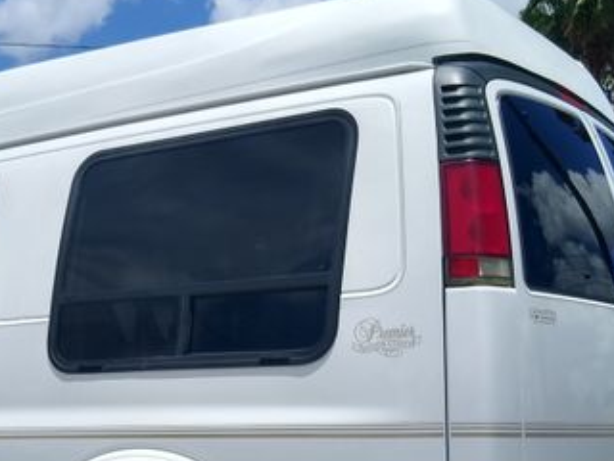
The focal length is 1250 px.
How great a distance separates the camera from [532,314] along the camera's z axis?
4.01m

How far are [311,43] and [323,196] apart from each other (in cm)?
58

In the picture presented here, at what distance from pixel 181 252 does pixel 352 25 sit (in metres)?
0.99

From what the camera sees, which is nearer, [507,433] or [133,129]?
[507,433]

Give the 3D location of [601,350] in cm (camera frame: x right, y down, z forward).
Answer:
(98, 41, 432)

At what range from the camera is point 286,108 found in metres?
4.46

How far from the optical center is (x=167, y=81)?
4.80 meters

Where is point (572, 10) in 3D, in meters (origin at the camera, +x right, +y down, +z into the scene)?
(5.97, -4.93, 30.03)

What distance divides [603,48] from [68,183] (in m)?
25.8

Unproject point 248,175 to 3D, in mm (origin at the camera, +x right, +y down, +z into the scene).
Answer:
(-211, -193, 4497)

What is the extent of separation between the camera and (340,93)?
4.36 m

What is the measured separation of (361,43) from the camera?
14.4 ft

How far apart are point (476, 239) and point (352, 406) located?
0.65 metres

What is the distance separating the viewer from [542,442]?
3.95 meters

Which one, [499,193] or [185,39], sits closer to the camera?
[499,193]

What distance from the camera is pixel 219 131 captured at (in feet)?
15.1

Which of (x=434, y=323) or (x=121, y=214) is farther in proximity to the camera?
(x=121, y=214)

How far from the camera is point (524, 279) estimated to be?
402 centimetres

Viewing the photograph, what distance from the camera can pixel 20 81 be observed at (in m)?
5.28

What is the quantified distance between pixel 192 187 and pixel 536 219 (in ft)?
4.02

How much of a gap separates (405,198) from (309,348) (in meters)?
0.57
